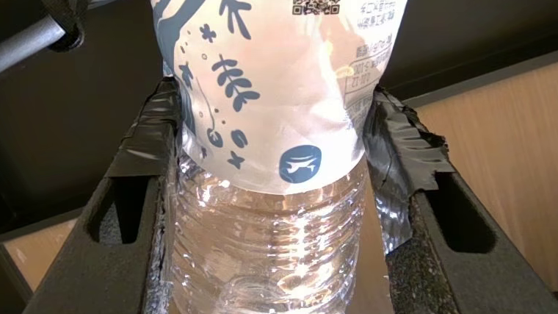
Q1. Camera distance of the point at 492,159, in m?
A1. The camera is 0.479 m from the point at 492,159.

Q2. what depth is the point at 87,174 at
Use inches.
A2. It's about 20.3 in away.

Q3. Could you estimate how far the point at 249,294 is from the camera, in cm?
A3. 12.8 cm.

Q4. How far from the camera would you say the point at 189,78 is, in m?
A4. About 0.103 m.

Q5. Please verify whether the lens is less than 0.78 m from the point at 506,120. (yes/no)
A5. Yes

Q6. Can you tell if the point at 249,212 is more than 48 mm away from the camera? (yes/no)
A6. Yes

